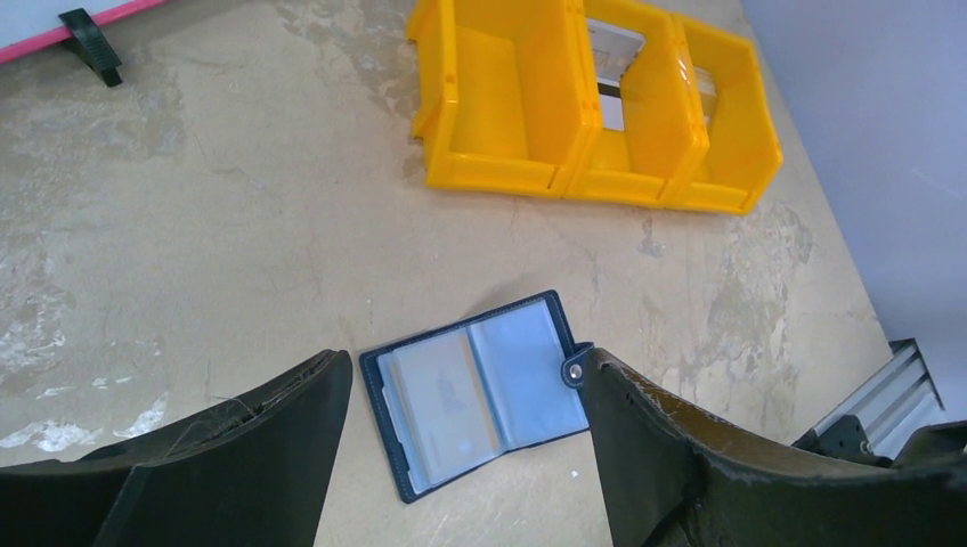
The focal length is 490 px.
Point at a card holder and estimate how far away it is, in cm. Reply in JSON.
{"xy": [471, 392], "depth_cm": 35.2}
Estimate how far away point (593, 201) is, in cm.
46.5
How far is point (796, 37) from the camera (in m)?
0.65
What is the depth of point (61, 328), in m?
0.27
